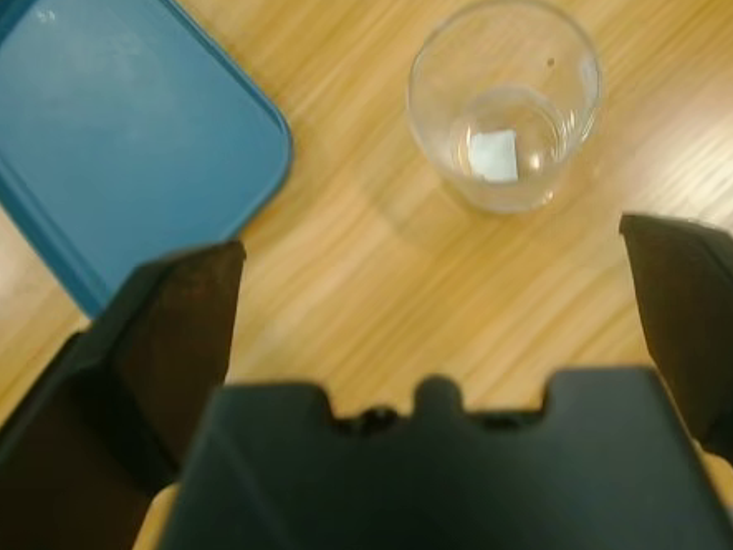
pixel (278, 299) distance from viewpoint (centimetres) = 30
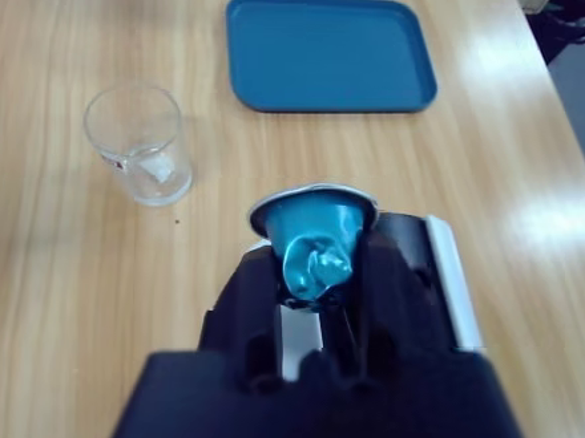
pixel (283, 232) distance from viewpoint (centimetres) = 10
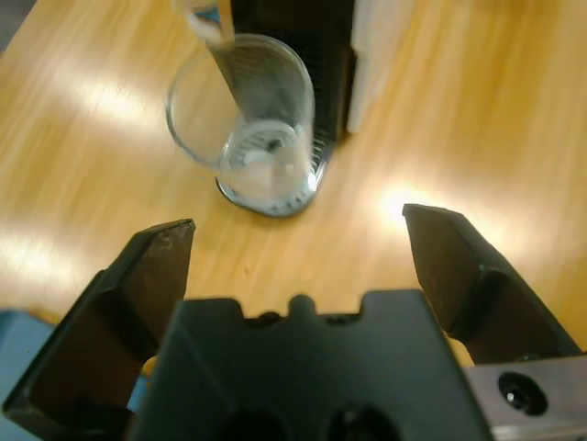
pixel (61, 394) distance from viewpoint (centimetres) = 6
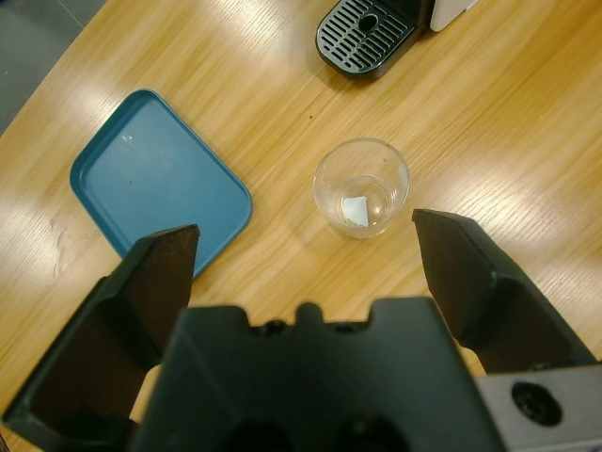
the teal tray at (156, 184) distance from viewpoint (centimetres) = 35
